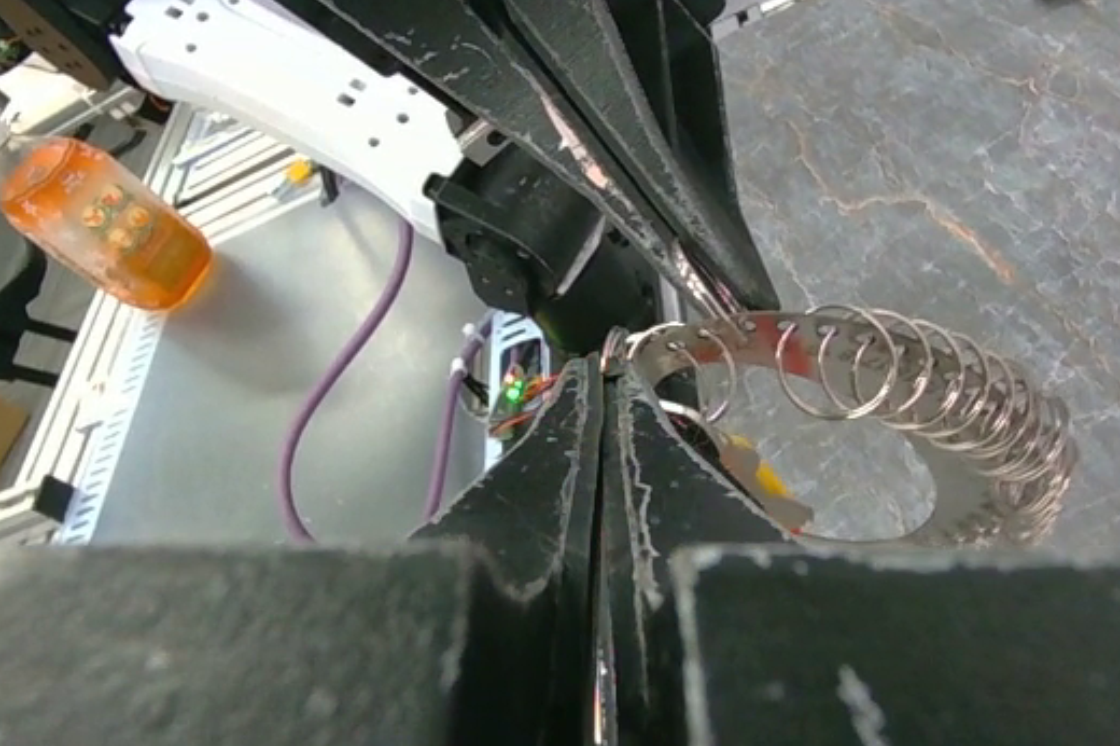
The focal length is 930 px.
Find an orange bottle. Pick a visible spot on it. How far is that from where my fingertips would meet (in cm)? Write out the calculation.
Where the fingertips would meet: pixel (603, 377), depth ≈ 15.0 cm
Orange bottle: pixel (76, 199), depth ≈ 71.2 cm
Forward = object depth - fingertip depth = 71.2 - 15.0 = 56.2 cm
Right of the fingertips ≈ -41.1 cm
Down from the fingertips ≈ -7.3 cm
Total distance = √(forward² + right² + down²) = √(56.2² + (-41.1)² + (-7.3)²) = 70.0 cm
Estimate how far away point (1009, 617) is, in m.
0.032
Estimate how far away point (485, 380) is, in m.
0.571
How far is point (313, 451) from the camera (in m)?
0.606
